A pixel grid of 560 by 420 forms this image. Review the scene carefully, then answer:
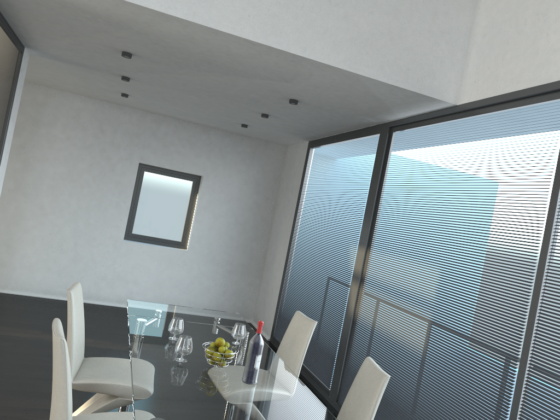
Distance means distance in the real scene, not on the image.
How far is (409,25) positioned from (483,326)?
2111 millimetres

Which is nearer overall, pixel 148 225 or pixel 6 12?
pixel 6 12

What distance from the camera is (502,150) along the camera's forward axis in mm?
3132

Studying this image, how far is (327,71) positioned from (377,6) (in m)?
0.55

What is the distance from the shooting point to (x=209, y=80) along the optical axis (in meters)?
4.33

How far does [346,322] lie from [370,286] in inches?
18.8

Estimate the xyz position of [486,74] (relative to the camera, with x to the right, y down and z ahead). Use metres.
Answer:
(1.44, -0.94, 3.37)

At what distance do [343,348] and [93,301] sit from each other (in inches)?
146

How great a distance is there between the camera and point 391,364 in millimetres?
3775

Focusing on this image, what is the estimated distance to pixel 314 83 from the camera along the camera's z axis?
12.4 ft

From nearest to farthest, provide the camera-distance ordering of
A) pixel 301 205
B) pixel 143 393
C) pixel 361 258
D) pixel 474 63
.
1. pixel 143 393
2. pixel 474 63
3. pixel 361 258
4. pixel 301 205

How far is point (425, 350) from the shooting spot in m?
3.47

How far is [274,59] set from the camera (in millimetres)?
3393

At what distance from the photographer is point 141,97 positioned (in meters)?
5.73

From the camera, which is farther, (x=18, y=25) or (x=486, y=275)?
(x=18, y=25)

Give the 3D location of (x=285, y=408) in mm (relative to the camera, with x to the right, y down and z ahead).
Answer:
(27, 941, 2296)

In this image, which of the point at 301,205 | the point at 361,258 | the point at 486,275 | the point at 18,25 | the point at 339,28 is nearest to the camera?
the point at 486,275

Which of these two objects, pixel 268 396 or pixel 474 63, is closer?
pixel 268 396

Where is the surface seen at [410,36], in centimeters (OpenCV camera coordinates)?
(94, -124, 347)

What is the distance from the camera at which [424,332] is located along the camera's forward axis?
3.52 meters

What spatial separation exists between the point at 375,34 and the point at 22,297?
534 centimetres

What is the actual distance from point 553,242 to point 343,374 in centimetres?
248

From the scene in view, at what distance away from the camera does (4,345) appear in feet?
14.5
